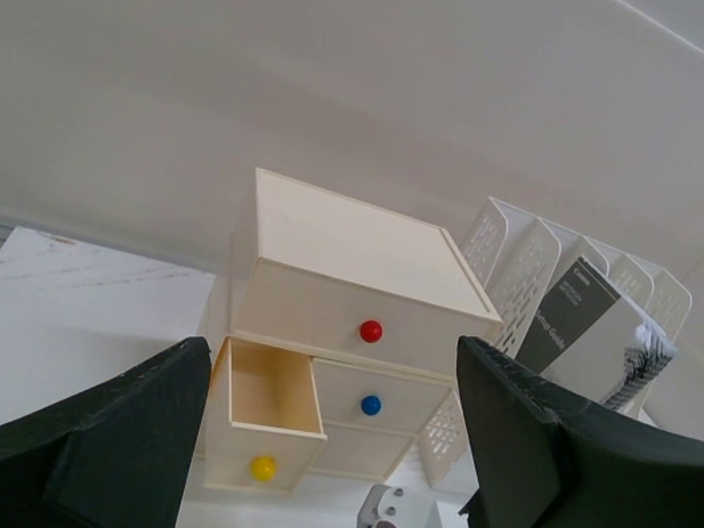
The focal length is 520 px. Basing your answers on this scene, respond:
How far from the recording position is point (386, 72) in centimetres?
68.3

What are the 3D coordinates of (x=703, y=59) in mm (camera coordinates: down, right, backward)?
(-288, 495, -744)

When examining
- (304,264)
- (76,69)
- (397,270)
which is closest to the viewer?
(304,264)

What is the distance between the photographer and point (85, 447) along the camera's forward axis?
0.263 ft

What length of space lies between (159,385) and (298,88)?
61.7 centimetres

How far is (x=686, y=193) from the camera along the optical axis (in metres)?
0.868

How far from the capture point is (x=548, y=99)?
0.739 meters

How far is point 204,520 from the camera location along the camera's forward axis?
44.6 centimetres

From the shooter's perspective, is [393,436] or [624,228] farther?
[624,228]

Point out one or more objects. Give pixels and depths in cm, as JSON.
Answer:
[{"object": "drawer box", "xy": [359, 283], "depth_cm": 41.5}]

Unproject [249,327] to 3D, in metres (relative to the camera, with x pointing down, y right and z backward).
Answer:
(0.052, -0.083, -0.420)

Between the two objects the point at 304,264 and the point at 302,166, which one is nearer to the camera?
the point at 304,264

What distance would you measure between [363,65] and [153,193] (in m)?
0.329

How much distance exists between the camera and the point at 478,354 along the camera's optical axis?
0.407 feet

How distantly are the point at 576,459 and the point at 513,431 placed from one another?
0.091 ft

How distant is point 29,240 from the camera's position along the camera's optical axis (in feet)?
2.171

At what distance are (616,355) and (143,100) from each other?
0.643 meters

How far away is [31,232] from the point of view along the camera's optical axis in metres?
0.675
